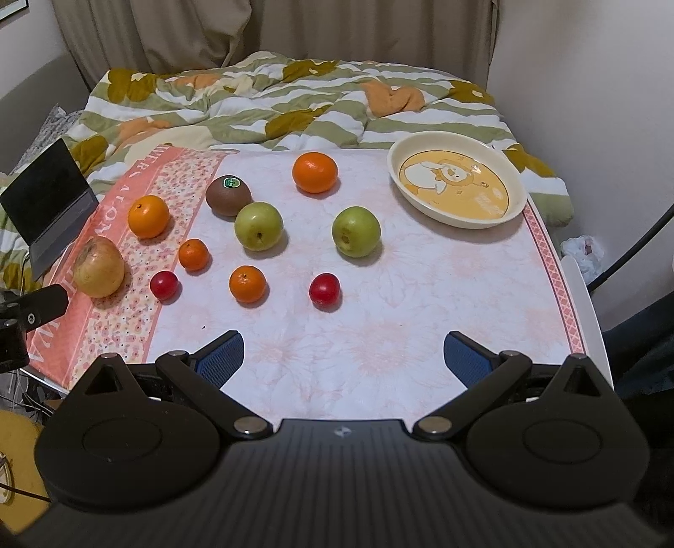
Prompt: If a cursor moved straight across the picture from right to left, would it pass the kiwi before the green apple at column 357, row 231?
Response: No.

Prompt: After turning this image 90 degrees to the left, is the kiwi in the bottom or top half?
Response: Bottom.

